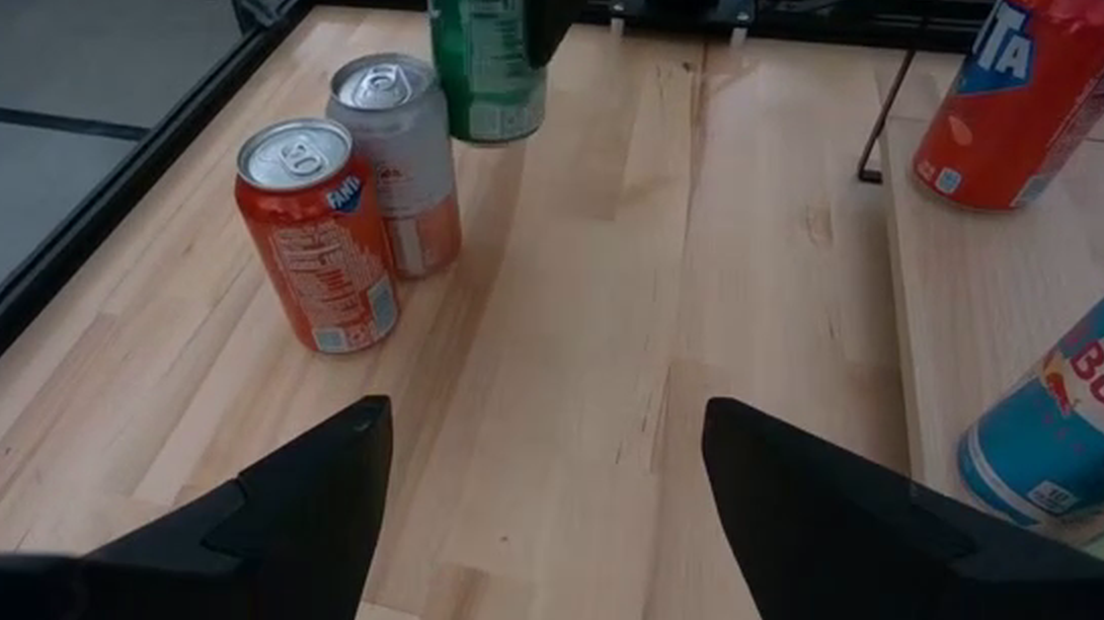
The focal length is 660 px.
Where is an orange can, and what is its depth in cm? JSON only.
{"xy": [319, 238], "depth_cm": 30.3}
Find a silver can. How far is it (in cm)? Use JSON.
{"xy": [393, 165], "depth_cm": 34.9}
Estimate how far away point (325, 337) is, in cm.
35.9
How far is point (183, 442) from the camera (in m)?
0.345
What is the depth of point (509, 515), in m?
0.313
